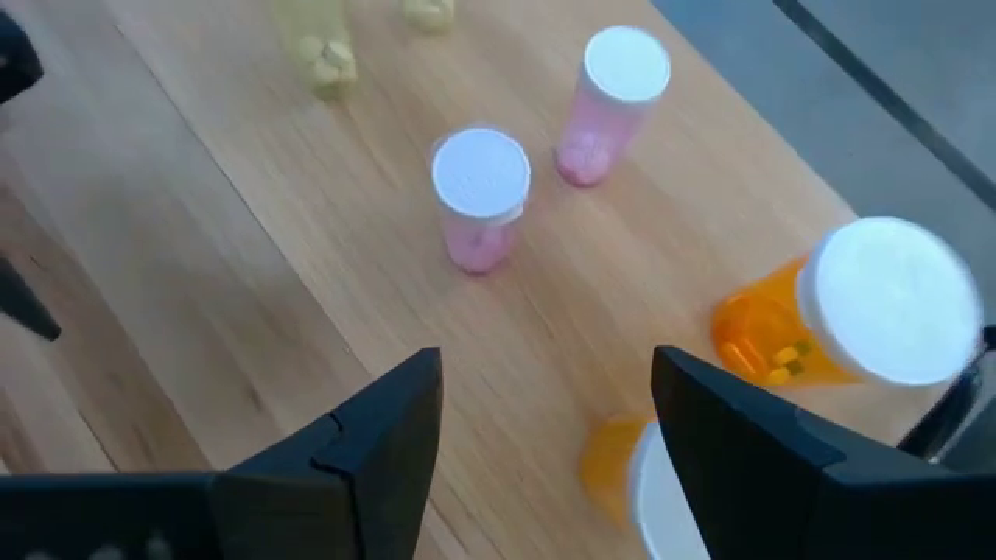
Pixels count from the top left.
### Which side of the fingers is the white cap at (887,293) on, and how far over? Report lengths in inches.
Maybe 3.5 in right.

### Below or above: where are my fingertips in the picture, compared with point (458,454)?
In the picture, the fingertips are above point (458,454).

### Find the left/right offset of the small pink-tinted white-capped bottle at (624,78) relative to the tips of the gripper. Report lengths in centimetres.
About 2.4 cm right.

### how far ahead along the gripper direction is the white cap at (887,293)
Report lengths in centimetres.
That'd be 2.3 cm.

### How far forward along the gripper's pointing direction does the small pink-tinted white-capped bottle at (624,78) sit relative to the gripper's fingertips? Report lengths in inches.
2.4 in in the pointing direction.

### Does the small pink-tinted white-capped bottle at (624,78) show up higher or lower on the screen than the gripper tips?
The small pink-tinted white-capped bottle at (624,78) is higher in the 2D image.

